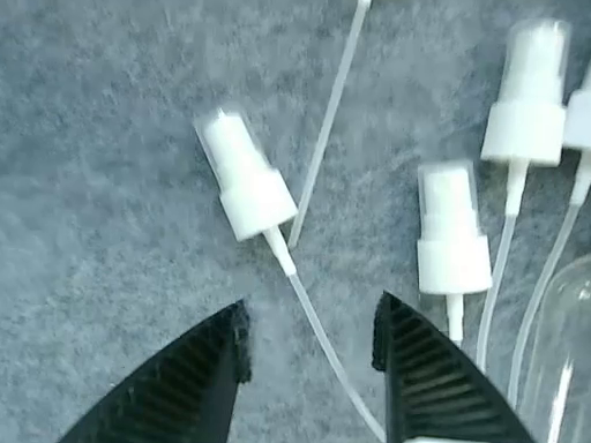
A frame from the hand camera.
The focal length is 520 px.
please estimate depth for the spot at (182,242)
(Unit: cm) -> 18.6 centimeters
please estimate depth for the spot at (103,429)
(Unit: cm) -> 8.7 centimeters
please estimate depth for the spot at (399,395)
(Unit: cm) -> 9.6 centimeters
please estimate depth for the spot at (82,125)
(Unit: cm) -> 18.1 centimeters
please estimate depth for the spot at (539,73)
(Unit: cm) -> 16.1 centimeters
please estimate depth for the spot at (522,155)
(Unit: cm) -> 16.0 centimeters
